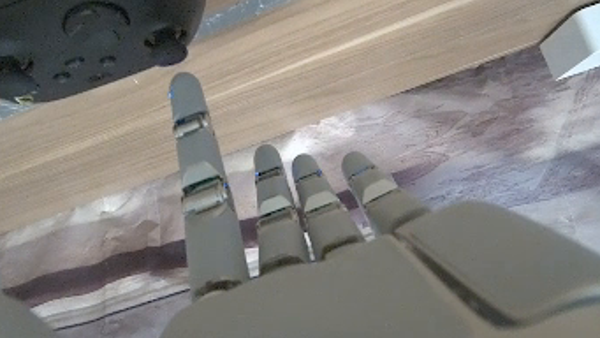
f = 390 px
Question: depth of point (x=141, y=118)
Answer: Around 13.1 inches.

Question: Which has more distance from the camera: point (x=185, y=277) or point (x=41, y=32)?
Answer: Point (x=185, y=277).

Question: Please tell me whether point (x=435, y=90) or point (x=6, y=92) is farther from the camera.
Answer: Point (x=435, y=90).

Question: distance from camera to point (x=4, y=13)?
Answer: Around 4.8 inches.

Question: What's the distance to point (x=395, y=73) from the camera position?
Answer: Around 17.2 inches.

